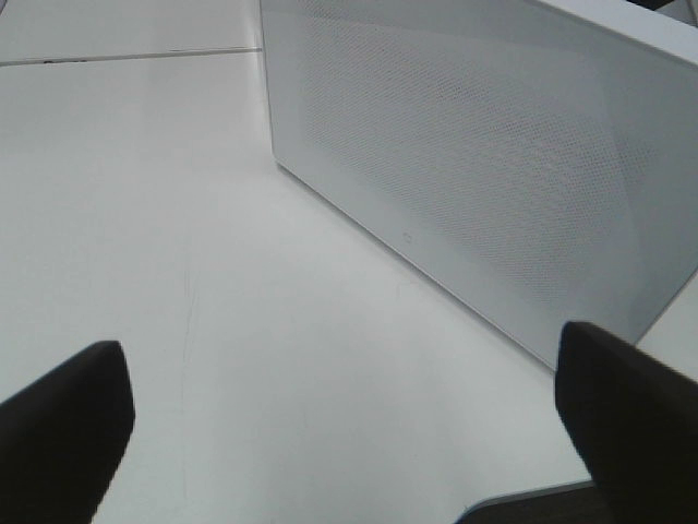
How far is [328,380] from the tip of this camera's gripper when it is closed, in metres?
0.292

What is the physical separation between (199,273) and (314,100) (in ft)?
0.578

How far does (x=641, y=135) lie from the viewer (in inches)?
10.25

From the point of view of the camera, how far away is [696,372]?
41.8 cm

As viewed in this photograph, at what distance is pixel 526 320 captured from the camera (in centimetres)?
39.6

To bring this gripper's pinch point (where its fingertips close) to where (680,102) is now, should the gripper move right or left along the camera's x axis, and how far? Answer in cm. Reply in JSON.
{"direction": "right", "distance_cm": 14.7}

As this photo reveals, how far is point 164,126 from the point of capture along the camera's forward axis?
59.7cm

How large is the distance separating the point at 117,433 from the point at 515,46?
0.854ft

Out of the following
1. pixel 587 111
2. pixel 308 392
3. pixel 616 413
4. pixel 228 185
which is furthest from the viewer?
pixel 228 185

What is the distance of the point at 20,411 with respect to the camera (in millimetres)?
88

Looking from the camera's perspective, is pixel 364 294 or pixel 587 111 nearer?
pixel 587 111

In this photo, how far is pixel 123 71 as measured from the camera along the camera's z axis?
666mm

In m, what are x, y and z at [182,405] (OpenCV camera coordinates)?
(-0.117, 0.119, 0.386)

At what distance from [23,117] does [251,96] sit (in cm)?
24.9

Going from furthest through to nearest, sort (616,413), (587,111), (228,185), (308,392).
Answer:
1. (228,185)
2. (308,392)
3. (587,111)
4. (616,413)

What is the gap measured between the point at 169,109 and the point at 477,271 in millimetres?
406

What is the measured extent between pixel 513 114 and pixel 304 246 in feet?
0.781

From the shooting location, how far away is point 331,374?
0.405 metres

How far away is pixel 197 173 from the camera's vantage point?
54.9 centimetres

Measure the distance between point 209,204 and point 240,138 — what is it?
0.104 metres

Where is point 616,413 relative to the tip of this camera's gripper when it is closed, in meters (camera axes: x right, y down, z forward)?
(0.049, 0.000, -0.021)

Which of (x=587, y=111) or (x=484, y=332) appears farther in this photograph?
(x=484, y=332)

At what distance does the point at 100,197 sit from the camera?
52.1 centimetres

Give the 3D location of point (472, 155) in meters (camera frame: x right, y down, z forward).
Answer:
(0.081, -0.053, 0.345)

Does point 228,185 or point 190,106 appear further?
point 190,106

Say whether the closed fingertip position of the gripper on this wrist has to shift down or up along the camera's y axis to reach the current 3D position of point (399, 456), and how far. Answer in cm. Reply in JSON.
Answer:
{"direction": "down", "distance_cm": 11.6}

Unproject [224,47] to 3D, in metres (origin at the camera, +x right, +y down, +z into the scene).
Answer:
(-0.161, -0.250, 0.709)
